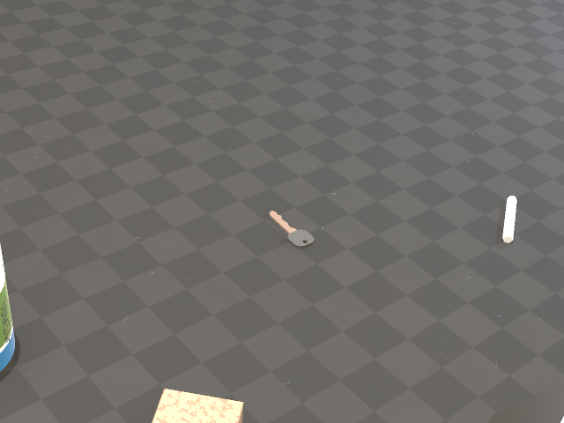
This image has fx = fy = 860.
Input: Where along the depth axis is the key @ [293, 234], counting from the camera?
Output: 67.9 cm.
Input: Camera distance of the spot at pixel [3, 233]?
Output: 65.8 cm.
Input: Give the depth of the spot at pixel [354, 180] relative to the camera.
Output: 75.2 cm.
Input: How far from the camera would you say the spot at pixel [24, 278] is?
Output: 61.9 cm.
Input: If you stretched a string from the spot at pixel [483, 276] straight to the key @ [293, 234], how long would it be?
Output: 15.1 cm.
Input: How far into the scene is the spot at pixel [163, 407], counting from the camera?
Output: 49.0 cm.
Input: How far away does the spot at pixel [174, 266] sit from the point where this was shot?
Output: 64.2 cm.
